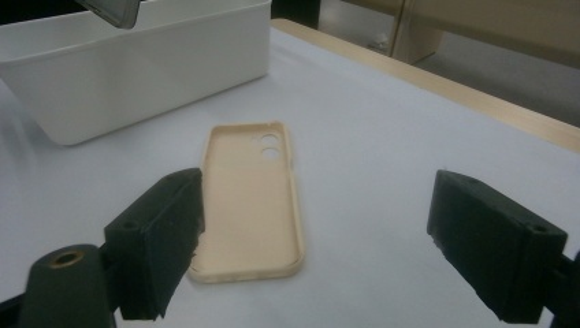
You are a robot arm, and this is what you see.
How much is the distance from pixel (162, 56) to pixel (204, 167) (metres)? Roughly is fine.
0.13 metres
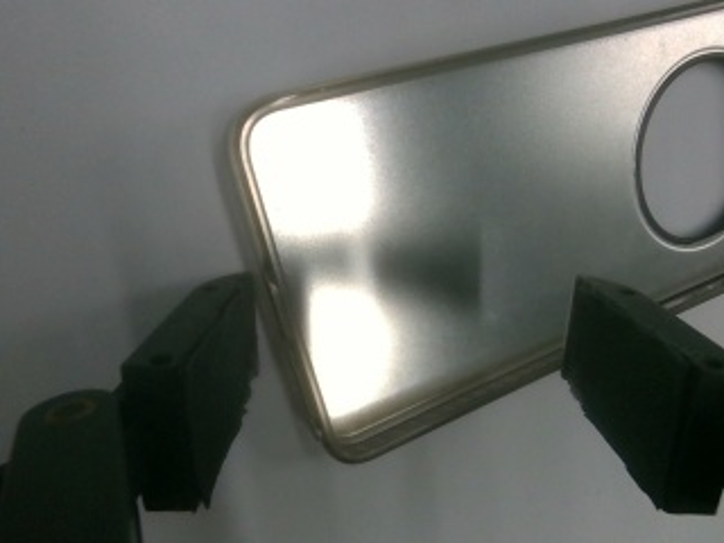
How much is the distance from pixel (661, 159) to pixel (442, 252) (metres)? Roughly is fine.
0.07 metres
